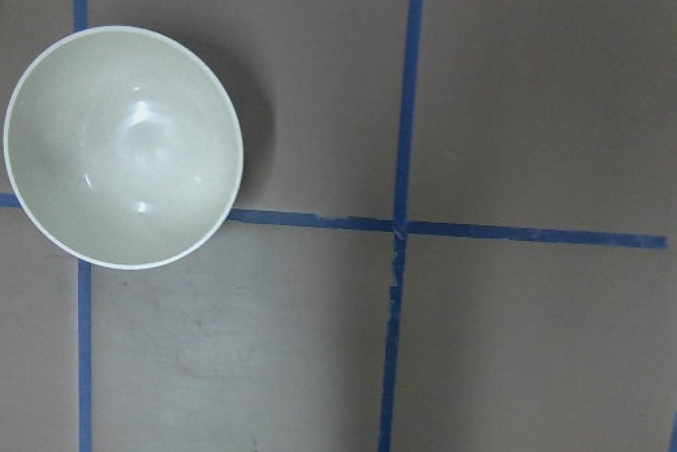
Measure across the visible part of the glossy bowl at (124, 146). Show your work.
Real span ≈ 15.6 cm
Edges: (123, 26), (123, 268)
Span in pixels = 268 - 26 = 242 px
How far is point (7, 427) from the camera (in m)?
0.495
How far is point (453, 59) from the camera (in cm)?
43.1
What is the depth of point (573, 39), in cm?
42.8
